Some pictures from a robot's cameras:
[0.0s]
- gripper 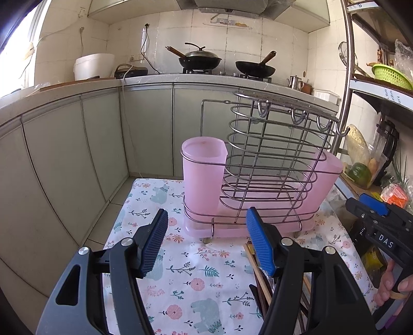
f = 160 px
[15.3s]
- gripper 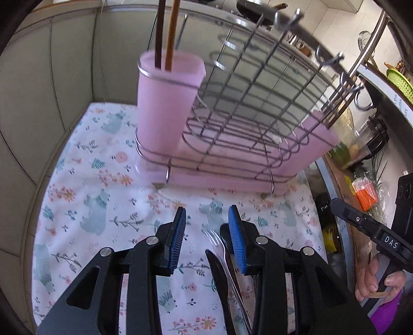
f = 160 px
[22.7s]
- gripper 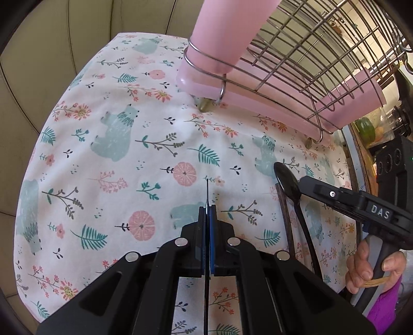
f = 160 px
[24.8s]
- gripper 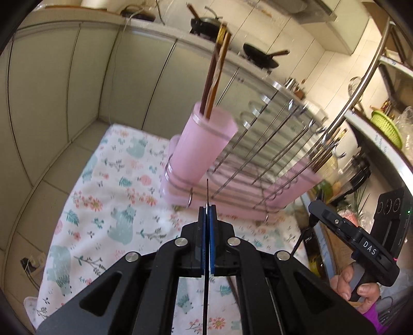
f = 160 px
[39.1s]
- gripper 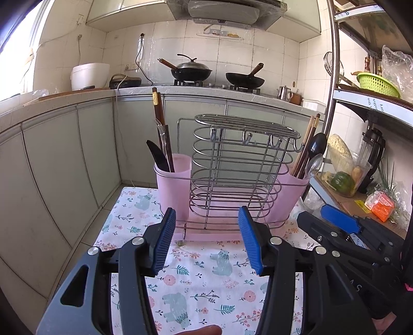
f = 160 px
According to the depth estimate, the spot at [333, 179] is 18.7 inches from the camera.
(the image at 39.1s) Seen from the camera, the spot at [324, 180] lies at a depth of 20.4 inches.
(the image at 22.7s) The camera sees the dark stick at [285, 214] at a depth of 6.1 inches.
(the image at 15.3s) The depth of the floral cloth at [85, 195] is 6.8 inches.
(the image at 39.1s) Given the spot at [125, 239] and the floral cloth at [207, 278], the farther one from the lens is the spot at [125, 239].
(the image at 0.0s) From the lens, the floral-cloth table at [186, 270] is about 8.3 inches away.
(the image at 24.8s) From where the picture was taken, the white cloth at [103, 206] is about 7.9 inches away.
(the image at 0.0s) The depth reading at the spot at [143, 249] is 2.7 inches.
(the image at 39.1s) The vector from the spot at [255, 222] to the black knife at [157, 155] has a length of 6.8 inches.
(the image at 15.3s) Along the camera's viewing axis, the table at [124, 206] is 7.5 inches out.
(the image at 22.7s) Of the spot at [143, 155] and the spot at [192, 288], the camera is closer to the spot at [192, 288].
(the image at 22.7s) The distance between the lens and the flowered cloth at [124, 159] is 4.9 inches.
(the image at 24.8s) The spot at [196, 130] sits 7.0 inches from the camera.
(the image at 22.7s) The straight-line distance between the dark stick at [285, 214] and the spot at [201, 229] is 4.3 inches.
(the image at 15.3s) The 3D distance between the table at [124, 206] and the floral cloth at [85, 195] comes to 2.5 inches.
